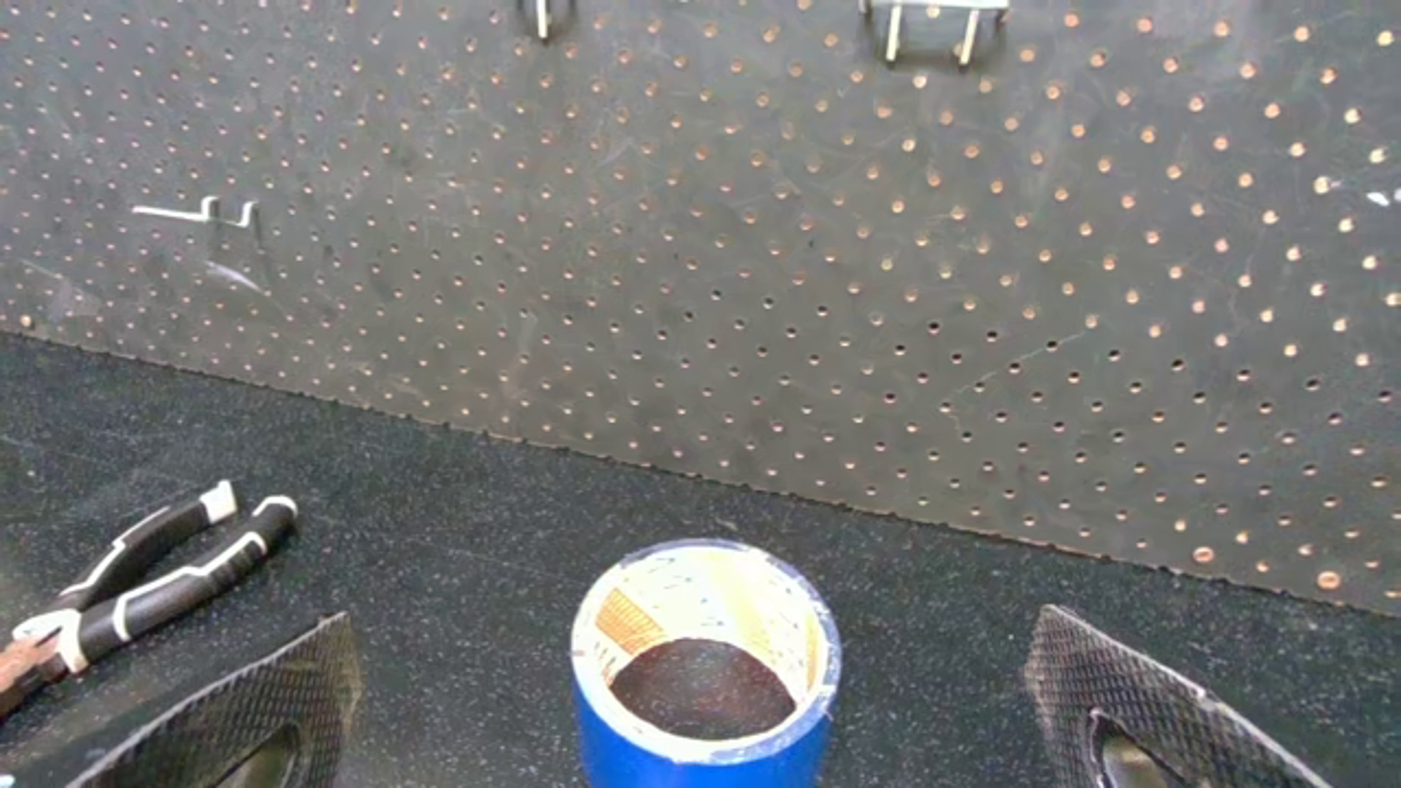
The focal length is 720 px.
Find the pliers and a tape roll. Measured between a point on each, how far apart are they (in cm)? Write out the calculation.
Pliers: pixel (99, 613), depth ≈ 27.5 cm
Tape roll: pixel (703, 589), depth ≈ 28.5 cm
Offset in the image plane ≈ 23.4 cm
Depth offset = 28.5 - 27.5 = 1.0 cm
Total distance = √(offset in the image plane² + depth offset²) = √(23.4² + 1.0²) = 23.4 cm
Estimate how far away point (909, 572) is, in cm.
33.8
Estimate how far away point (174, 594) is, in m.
0.288
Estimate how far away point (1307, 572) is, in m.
0.323
